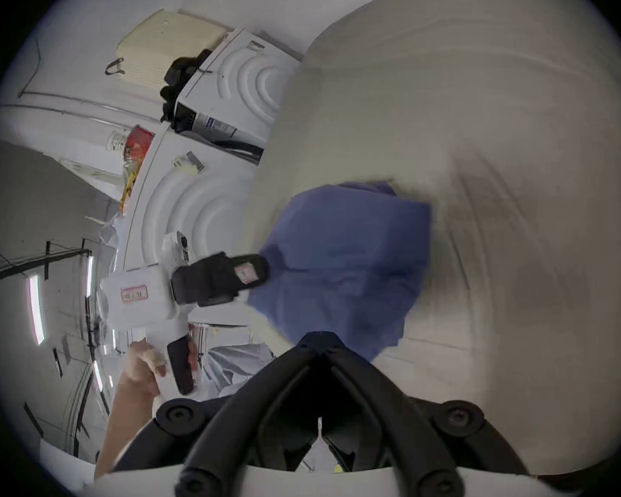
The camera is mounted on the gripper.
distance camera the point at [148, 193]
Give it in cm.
Roughly 44.9 cm.
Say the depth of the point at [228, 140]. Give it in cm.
Depth: 66.7 cm.
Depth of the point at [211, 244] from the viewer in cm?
Its depth is about 56.9 cm.
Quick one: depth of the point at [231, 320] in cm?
I'd say 64.4 cm.
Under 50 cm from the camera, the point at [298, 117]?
yes
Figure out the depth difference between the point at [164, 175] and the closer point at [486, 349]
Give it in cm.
Close to 39.4 cm.
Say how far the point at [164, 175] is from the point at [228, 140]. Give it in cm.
Somewhere around 30.0 cm.
